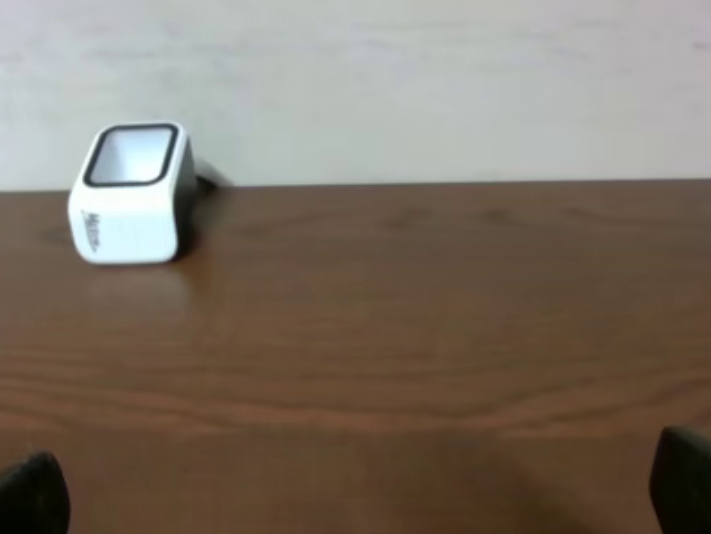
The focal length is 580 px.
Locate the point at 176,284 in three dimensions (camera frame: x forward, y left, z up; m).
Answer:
(0.462, 0.143, -0.014)

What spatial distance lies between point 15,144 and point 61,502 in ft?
2.073

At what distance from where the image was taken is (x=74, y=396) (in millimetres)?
353

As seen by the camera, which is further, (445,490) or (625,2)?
(625,2)

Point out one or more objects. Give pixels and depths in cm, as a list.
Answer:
- pale wall (495, 51): 54.7 cm

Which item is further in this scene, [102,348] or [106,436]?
[102,348]

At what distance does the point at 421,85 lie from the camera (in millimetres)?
565

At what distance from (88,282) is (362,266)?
22.5 centimetres

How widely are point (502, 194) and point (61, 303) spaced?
1.347 feet

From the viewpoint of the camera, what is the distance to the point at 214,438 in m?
0.321

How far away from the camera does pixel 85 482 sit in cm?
29.7

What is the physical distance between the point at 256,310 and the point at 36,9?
37.8 cm

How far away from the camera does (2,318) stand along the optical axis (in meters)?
0.429

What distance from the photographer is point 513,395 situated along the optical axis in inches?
13.47

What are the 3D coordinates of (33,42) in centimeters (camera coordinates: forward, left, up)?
(56.1, 31.4, 21.9)

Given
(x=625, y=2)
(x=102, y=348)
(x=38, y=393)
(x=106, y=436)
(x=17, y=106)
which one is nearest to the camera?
(x=106, y=436)

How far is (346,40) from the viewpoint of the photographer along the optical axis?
0.548m

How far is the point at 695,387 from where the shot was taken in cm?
34.1
